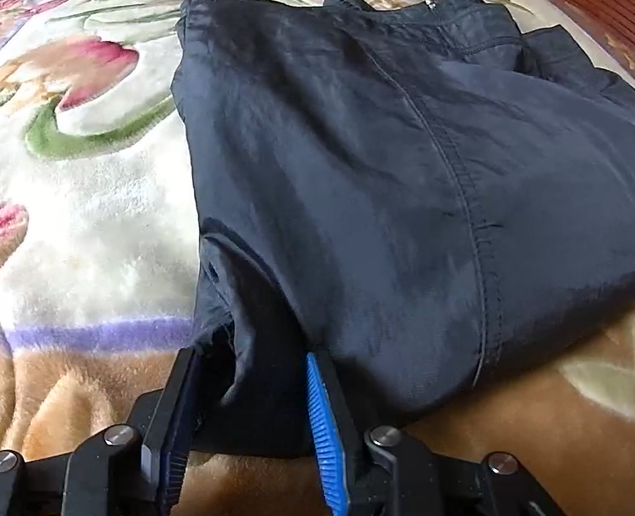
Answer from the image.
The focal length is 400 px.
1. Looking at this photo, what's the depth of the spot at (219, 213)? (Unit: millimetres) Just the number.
132
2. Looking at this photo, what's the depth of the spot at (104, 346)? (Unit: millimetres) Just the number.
121
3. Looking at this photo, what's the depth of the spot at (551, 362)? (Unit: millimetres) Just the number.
146
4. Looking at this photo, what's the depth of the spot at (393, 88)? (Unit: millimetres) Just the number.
173
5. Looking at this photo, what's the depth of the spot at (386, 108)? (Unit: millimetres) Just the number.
162
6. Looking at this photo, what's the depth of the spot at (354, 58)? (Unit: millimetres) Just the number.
186
